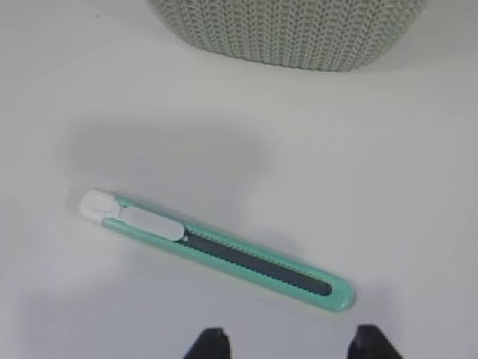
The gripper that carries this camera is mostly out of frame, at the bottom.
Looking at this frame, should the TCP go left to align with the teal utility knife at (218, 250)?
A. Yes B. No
A.
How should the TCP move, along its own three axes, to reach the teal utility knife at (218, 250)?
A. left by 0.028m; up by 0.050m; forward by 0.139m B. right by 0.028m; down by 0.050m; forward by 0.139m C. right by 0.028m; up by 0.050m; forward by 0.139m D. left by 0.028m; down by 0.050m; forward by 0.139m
D.
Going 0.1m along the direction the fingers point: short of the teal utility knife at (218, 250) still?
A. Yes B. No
A.
